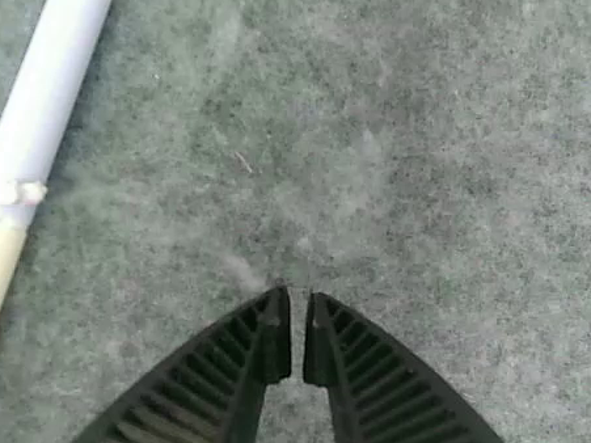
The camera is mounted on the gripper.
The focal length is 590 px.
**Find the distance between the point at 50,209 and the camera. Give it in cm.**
14

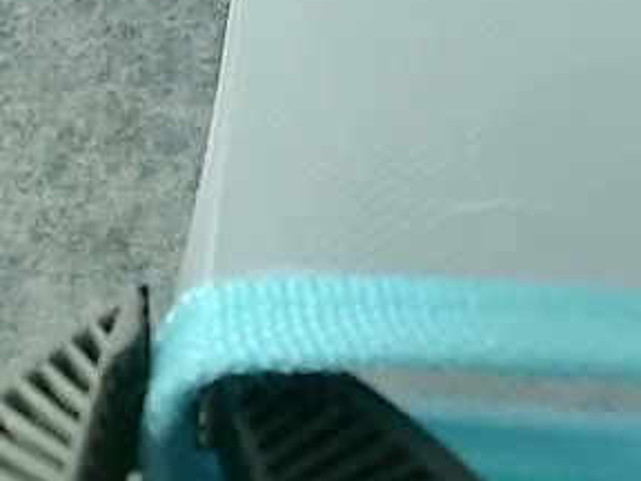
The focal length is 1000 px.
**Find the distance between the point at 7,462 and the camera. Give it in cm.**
9

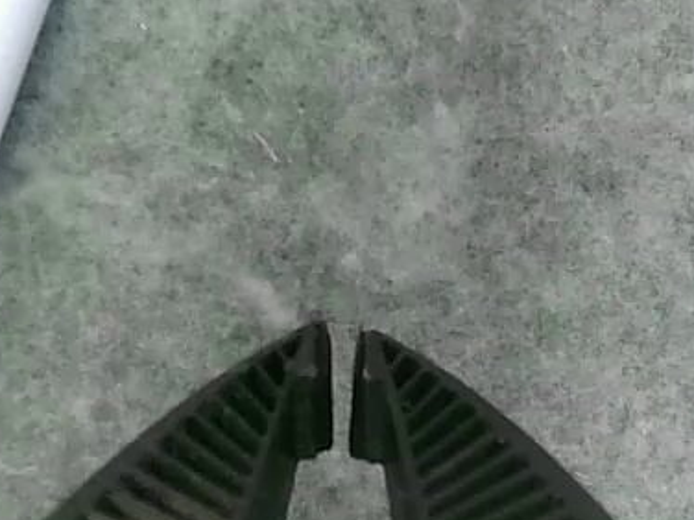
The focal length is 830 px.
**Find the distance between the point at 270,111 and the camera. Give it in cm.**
15

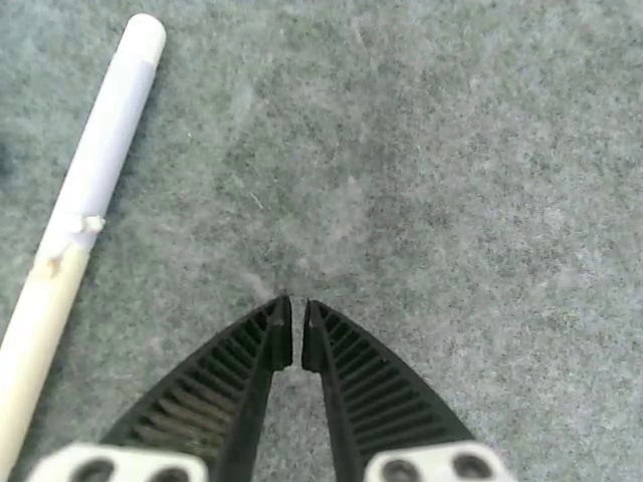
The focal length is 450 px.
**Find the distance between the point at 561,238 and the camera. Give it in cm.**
18

